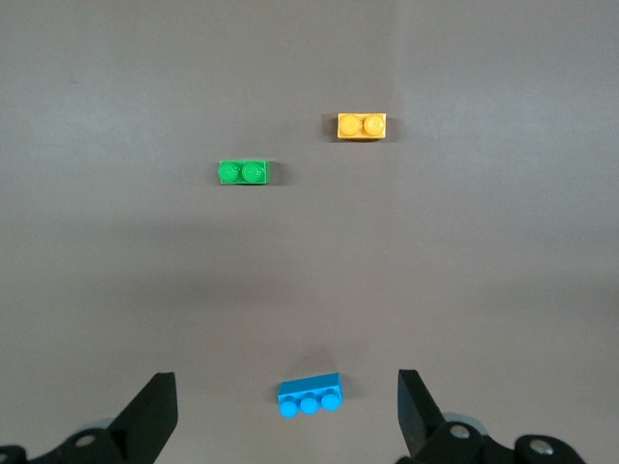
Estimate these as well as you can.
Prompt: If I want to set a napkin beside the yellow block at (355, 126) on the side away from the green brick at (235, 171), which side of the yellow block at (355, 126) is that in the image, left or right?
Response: right

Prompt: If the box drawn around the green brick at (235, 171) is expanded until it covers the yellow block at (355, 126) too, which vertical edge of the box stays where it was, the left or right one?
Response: left

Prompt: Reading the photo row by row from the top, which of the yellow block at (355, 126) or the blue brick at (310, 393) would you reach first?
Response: the yellow block

